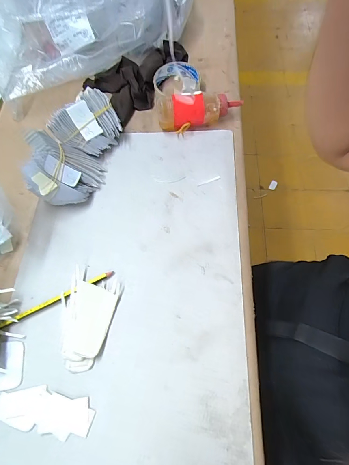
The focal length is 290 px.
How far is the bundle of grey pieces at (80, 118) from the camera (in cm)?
45.7
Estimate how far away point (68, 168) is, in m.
0.39
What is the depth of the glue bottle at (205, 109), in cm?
46.5
